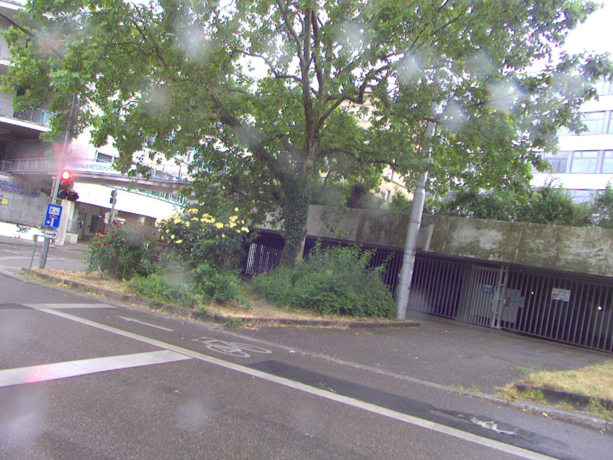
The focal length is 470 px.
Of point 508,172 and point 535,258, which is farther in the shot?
point 535,258

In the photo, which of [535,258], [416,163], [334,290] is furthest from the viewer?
[535,258]

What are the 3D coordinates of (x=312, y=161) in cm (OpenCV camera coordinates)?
(20, -227, 1655)

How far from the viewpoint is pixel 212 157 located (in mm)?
19721

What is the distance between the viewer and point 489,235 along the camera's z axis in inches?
727

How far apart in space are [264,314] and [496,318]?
1172 cm

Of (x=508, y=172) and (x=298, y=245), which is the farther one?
(x=298, y=245)

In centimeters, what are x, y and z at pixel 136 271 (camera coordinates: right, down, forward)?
(-499, 118, 1353)

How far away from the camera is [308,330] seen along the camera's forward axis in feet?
34.8

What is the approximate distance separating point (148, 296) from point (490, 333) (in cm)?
1197

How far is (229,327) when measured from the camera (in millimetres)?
9267

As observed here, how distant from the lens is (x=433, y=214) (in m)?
20.6

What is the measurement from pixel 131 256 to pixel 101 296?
6.37 feet

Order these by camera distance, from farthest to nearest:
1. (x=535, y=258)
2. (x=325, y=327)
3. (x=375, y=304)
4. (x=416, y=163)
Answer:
(x=535, y=258)
(x=375, y=304)
(x=325, y=327)
(x=416, y=163)

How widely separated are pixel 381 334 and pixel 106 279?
803 centimetres

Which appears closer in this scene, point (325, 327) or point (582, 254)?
point (325, 327)

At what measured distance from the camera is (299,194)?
16.2m

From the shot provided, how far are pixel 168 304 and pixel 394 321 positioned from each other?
22.7 ft

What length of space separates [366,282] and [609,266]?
8.22 metres

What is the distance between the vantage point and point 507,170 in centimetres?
1075

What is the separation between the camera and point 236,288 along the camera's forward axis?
1094 centimetres

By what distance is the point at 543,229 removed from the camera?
17.4 meters

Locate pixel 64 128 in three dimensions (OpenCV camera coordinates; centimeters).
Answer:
(-810, -327, 1564)
